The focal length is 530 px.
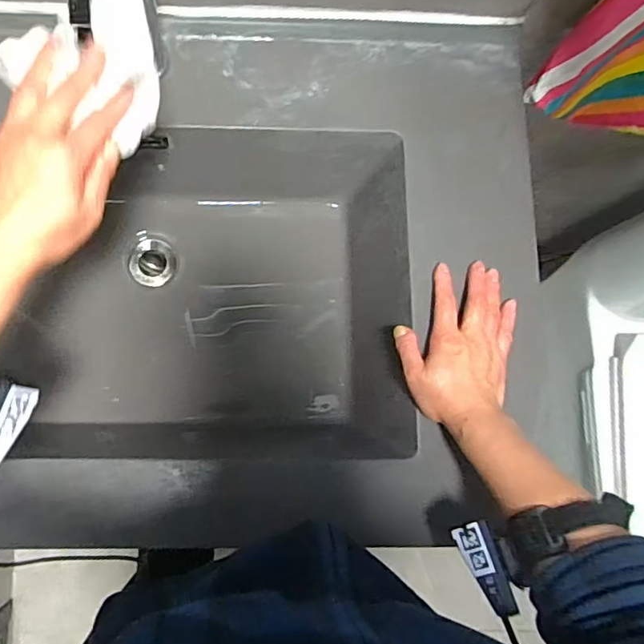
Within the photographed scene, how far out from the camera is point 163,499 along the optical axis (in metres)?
0.466

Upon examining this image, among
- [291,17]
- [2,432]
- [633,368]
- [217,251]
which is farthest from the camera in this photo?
[633,368]

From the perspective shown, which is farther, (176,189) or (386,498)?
(176,189)

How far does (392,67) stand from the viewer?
1.901 feet

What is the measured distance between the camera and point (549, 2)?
1.902 ft

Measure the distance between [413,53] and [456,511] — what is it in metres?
0.456

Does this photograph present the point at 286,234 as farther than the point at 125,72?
Yes

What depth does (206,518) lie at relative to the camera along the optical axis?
46.9 centimetres

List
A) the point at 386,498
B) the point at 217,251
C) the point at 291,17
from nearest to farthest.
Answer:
1. the point at 386,498
2. the point at 291,17
3. the point at 217,251

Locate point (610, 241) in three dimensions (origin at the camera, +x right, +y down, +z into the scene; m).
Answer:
(0.522, -0.145, 1.116)

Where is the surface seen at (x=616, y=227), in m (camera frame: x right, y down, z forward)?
(0.527, -0.169, 1.106)

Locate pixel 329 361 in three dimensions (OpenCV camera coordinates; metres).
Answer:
(0.003, 0.049, 0.645)

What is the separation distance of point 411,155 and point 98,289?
1.222ft

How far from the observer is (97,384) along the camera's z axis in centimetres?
57.9

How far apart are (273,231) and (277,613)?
46.0cm

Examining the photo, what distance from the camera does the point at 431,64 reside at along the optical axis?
585 millimetres

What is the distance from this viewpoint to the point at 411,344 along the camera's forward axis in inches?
20.42

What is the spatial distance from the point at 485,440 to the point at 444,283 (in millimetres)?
153

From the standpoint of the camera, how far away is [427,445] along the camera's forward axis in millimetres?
515

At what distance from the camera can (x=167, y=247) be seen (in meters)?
0.626

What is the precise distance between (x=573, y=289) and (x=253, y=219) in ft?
2.647

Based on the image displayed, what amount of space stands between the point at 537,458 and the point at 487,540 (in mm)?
73

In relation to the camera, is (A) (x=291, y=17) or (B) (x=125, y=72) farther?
(A) (x=291, y=17)
